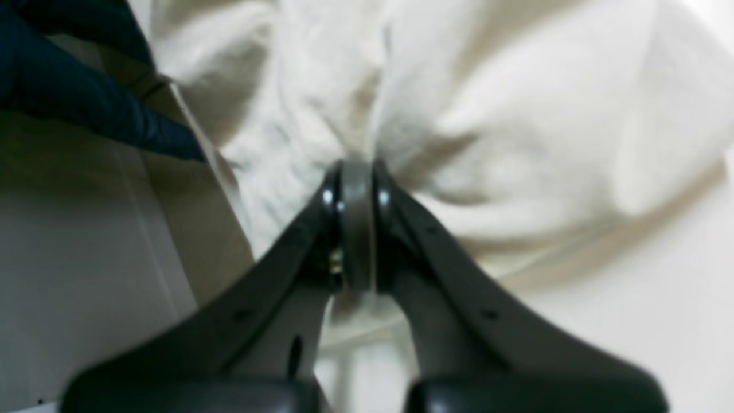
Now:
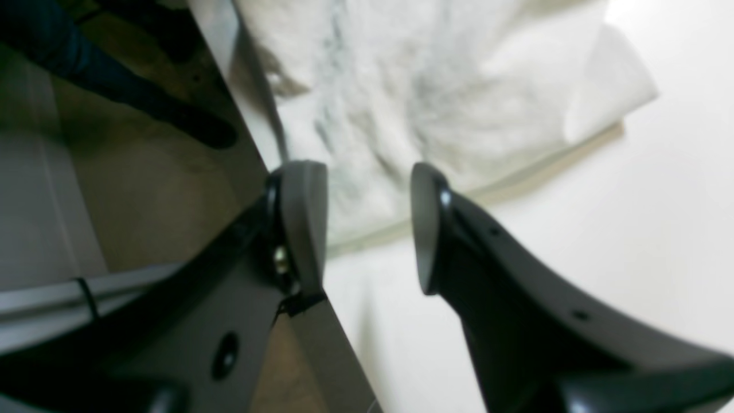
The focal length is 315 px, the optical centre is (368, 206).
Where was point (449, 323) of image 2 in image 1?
out of view
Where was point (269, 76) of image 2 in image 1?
[221, 149]
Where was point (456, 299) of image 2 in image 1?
on the gripper
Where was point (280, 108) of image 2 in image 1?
[240, 182]
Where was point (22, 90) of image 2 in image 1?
[120, 158]
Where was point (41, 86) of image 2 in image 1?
[134, 153]
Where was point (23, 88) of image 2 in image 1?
[121, 156]
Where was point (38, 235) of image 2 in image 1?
[140, 281]
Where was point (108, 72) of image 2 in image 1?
[173, 135]
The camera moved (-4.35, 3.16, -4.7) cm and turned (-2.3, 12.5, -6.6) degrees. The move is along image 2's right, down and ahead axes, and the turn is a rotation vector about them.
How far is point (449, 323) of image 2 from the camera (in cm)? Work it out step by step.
In image 1: out of view, so can't triangulate
Depth by eye: about 17.7 cm
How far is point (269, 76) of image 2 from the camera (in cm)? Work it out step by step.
In image 1: (221, 149)
Lens distortion: small
Corrected for the turn = (221, 149) rotated by (2.3, -12.5, 6.6) degrees = (134, 103)
Parallax in x = 134 - 269 = -135 px
Pixels from centre = 134 - 368 = -234 px
Depth = (focal length * move right - pixels from centre * move ahead) / parallax = (315 * (-4.35) - (-234) * (-4.7)) / (-135) = (-1370.25 - 1099.8) / (-135) = -2470.05 / (-135) = 18.3 cm
